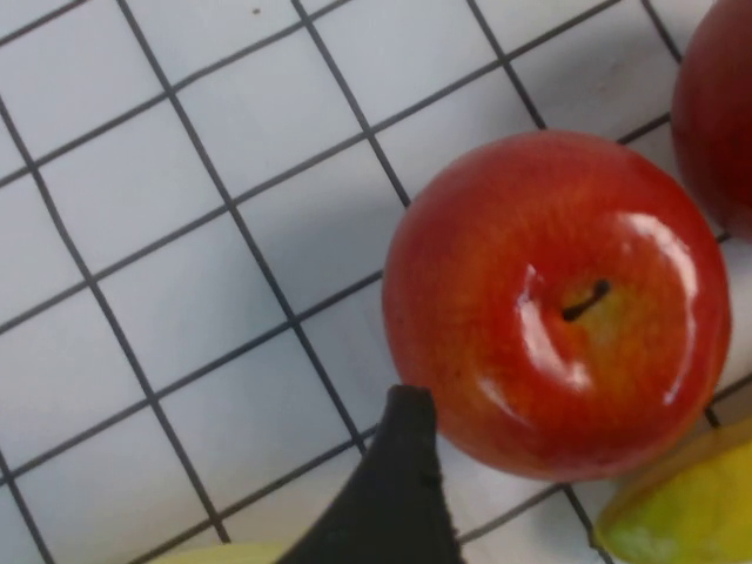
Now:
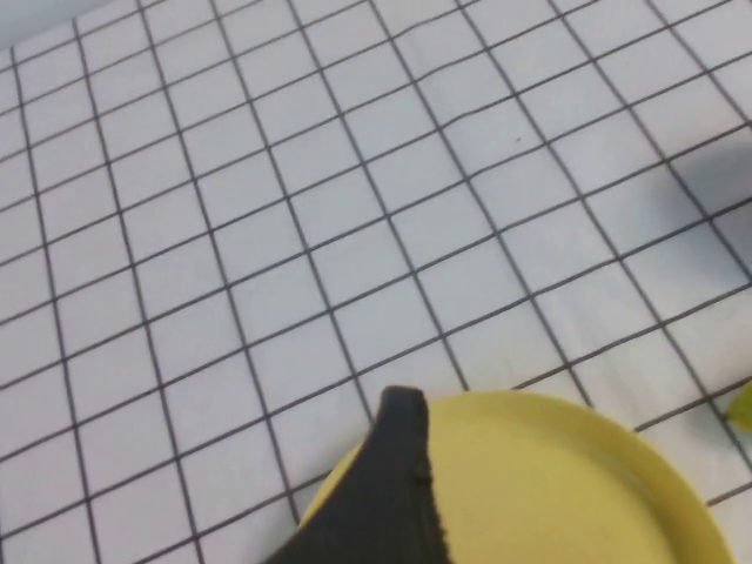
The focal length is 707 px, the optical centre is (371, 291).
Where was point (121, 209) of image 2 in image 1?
out of view
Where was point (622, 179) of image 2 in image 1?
[437, 101]
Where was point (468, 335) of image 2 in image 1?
[195, 393]
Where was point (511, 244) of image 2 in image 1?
[260, 226]
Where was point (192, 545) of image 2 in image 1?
out of view
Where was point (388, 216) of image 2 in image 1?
[43, 169]
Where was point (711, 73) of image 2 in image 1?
out of view
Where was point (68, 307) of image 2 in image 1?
out of view
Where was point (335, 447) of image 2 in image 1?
out of view
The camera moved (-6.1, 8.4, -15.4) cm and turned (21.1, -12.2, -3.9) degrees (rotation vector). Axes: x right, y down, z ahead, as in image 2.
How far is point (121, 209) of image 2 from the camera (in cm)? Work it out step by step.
Same point in image 1: out of view, so can't triangulate
Estimated depth ≈ 43.1 cm
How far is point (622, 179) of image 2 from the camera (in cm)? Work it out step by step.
Same point in image 1: (437, 101)
Lens distortion: small
Without the rotation = (437, 101) rotated by (-21.1, 12.2, 3.9) degrees = (596, 375)
Disparity in y = 375 − 179 = 196 px
Pixels from centre = 375 − 291 = 84 px
Depth = (focal length × move down − pixels from centre × move ahead) ÷ disparity = (707 × 8.4 − 84 × (-15.4)) ÷ 196 = (5938.8 − (-1293.6)) ÷ 196 = 7232.4 ÷ 196 = 36.9 cm
